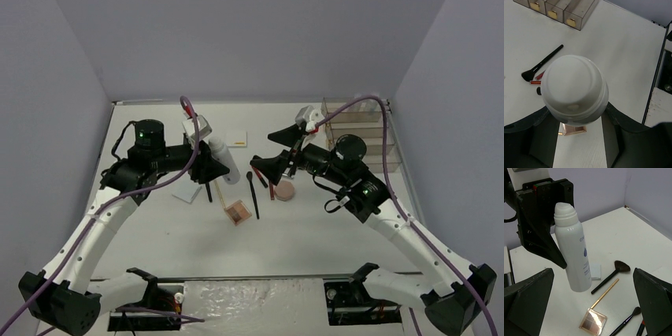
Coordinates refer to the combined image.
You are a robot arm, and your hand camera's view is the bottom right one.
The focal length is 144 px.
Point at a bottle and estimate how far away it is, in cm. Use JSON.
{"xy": [574, 255], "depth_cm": 22.0}
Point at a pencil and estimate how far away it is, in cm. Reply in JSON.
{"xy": [604, 293], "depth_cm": 50.8}
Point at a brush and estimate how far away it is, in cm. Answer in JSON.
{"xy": [610, 274], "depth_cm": 56.7}
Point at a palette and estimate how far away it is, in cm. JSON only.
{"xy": [593, 321], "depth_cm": 44.9}
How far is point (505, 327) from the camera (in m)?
0.07
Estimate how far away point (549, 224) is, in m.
0.23
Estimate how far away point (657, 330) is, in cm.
9.1
